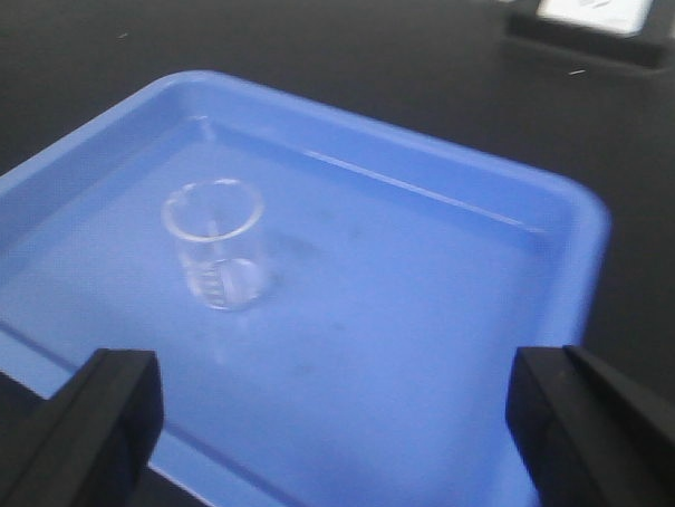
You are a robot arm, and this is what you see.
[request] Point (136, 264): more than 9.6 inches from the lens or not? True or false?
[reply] true
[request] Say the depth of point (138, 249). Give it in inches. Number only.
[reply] 13.2
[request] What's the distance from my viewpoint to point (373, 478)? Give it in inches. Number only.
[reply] 9.5
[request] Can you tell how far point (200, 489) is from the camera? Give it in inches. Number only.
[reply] 8.2
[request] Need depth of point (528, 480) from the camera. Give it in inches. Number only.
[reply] 8.3
